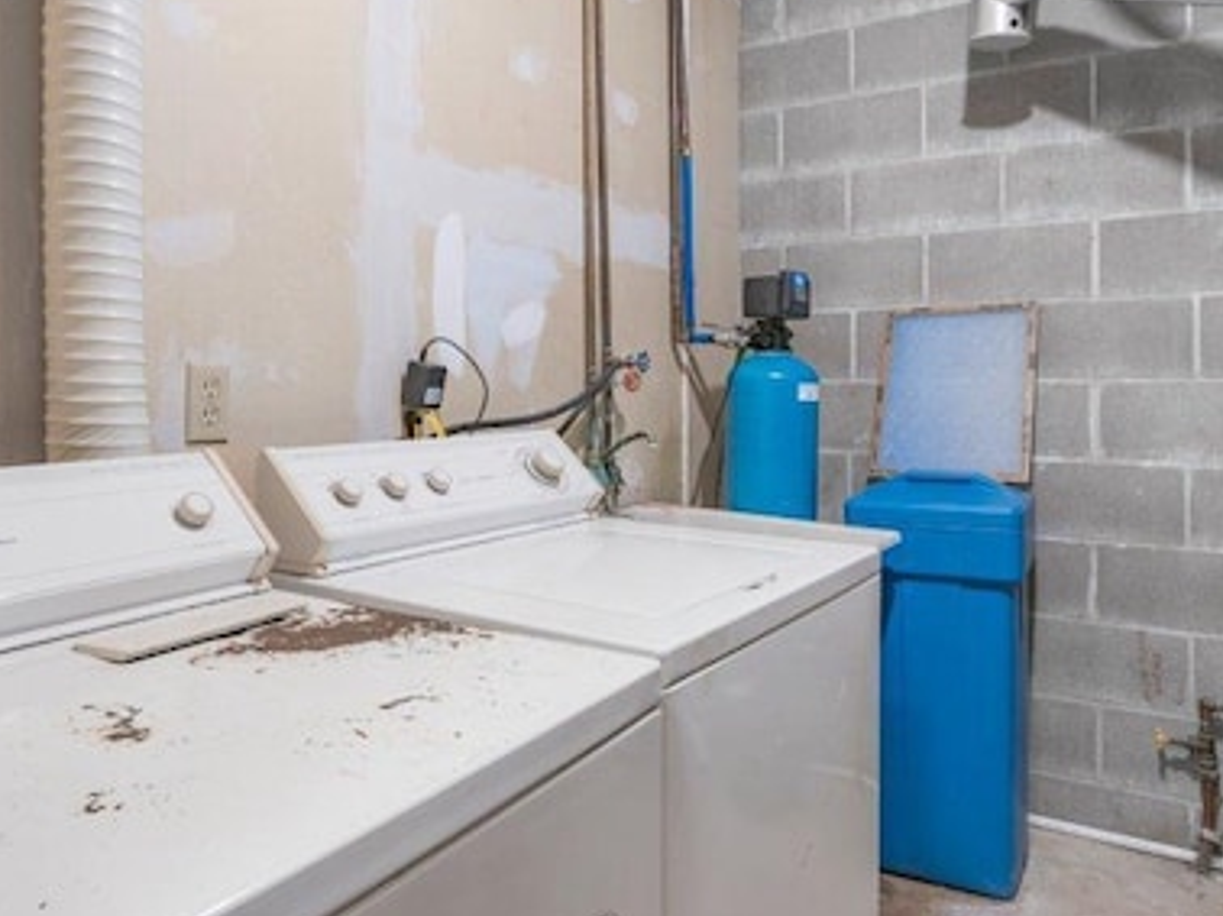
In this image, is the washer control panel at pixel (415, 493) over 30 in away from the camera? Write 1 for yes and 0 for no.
1
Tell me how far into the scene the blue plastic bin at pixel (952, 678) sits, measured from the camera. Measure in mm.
2200 mm
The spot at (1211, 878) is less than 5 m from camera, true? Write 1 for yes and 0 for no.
1
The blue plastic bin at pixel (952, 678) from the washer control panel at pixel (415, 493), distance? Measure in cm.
127.5 cm
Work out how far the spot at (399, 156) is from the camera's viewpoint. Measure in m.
1.853 m
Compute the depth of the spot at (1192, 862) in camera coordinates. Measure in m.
2.285 m
